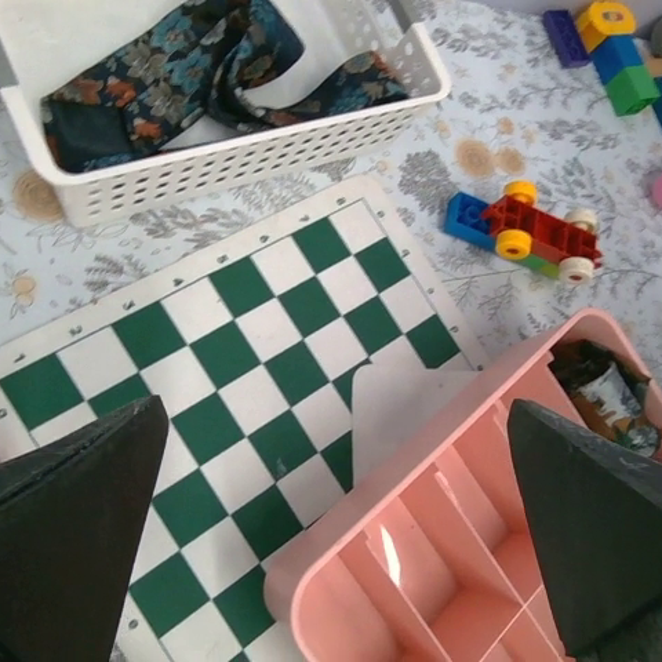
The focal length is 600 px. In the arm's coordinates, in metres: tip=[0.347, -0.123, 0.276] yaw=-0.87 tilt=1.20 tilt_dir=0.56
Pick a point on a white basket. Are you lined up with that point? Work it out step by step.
White basket: at (47, 37)
Where the gripper would land if lowered straight down: (193, 478)
Error right in the picture ~ -0.129 m
Error up in the picture ~ 0.303 m
Picture right, in the arm's axes = (cos(yaw), sin(yaw)) = (cos(-0.87), sin(-0.87)) = (0.645, -0.764)
Picture up, in the arm's axes = (-sin(yaw), cos(yaw)) = (0.764, 0.645)
Move = error right * picture right + error up * picture up = -0.129 * (0.645, -0.764) + 0.303 * (0.764, 0.645) = (0.148, 0.294) m
Target = tip + move = (0.347, -0.123) + (0.148, 0.294) = (0.495, 0.171) m
Length of the move = sqrt(0.148**2 + 0.294**2) = 0.329 m
Lined up (within 0.02 m)? 0.329 >= 0.02, so no
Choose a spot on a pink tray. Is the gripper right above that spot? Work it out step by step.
Pink tray: at (400, 593)
Where the gripper would land if lowered straight down: (193, 478)
Error right in the picture ~ 0.111 m
Error up in the picture ~ -0.066 m
Picture right, in the arm's axes = (cos(yaw), sin(yaw)) = (cos(-0.87), sin(-0.87)) = (0.645, -0.764)
Picture up, in the arm's axes = (-sin(yaw), cos(yaw)) = (0.764, 0.645)
Move = error right * picture right + error up * picture up = 0.111 * (0.645, -0.764) + (-0.066) * (0.764, 0.645) = (0.021, -0.127) m
Target = tip + move = (0.347, -0.123) + (0.021, -0.127) = (0.368, -0.250) m
Length of the move = sqrt(0.021**2 + (-0.127)**2) = 0.129 m
Lined up (within 0.02 m)? 0.129 >= 0.02, so no
